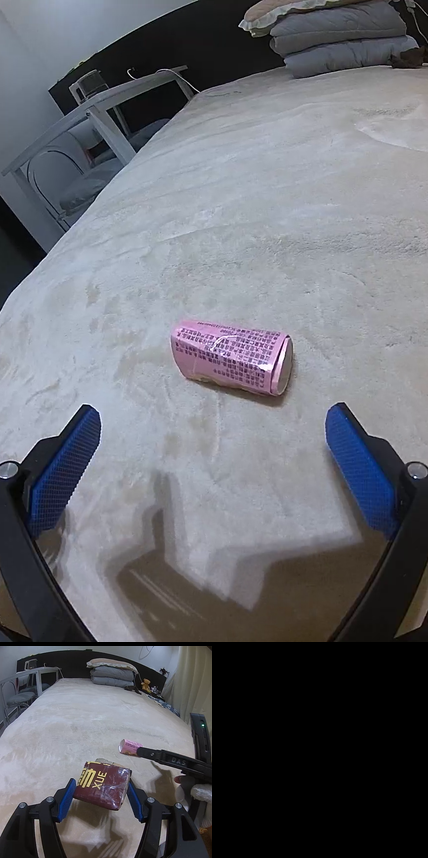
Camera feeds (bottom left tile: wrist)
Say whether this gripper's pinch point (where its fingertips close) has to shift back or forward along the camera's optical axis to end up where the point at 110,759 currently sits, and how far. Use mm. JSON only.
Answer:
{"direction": "forward", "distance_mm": 106}

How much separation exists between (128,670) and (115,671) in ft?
0.688

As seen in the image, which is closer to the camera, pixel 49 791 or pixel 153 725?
pixel 49 791

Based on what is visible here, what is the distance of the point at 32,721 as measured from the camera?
0.799ft

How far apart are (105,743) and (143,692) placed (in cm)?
177.1

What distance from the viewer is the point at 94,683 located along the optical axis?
111.7cm

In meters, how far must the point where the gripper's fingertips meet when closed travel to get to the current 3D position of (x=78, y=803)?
0.065

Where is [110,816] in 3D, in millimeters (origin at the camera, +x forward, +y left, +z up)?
(146, -9, -110)

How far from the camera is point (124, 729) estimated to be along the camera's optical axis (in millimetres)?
325

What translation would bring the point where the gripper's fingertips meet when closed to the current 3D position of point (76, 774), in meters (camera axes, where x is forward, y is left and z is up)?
(0.057, 0.050, -0.005)

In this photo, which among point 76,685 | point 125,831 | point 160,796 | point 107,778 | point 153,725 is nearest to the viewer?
point 107,778

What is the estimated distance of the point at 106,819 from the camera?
0.465ft

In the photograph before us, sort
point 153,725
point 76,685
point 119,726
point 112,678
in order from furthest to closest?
point 112,678
point 76,685
point 153,725
point 119,726

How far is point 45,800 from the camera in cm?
6.5

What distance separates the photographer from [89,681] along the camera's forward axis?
3.922 ft

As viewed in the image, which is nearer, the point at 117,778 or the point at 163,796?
the point at 117,778

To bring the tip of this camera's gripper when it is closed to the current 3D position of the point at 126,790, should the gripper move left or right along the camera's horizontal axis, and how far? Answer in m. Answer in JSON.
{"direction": "right", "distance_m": 0.028}

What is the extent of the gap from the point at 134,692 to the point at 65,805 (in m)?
1.484

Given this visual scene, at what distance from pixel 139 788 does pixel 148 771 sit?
0.201 feet

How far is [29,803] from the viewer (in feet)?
0.388

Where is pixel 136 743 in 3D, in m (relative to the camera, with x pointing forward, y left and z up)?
(0.258, -0.082, 0.023)

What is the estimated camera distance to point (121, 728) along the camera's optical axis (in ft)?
1.071

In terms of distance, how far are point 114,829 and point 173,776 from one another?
227mm

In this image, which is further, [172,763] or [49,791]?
[49,791]

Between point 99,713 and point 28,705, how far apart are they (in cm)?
98.3

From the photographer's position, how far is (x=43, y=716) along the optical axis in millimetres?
288

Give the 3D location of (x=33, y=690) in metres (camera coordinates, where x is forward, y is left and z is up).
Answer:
(0.910, 0.969, 0.851)
